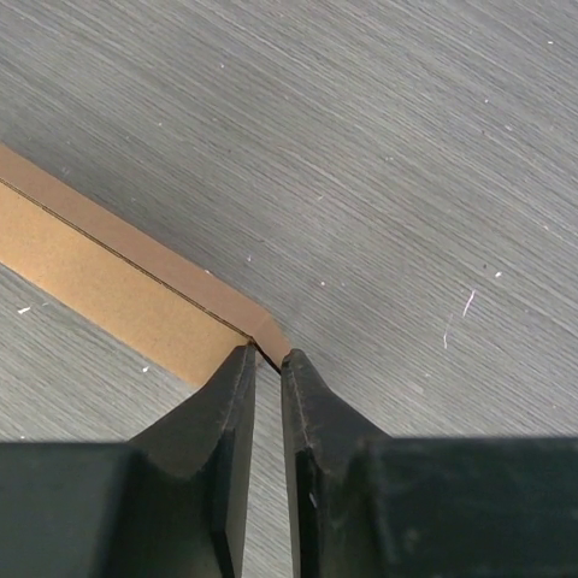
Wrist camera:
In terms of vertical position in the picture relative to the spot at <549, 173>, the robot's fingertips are further down.
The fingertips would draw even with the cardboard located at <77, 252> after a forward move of 3.5 cm.
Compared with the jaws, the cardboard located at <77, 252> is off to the left.
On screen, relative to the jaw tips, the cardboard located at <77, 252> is higher.
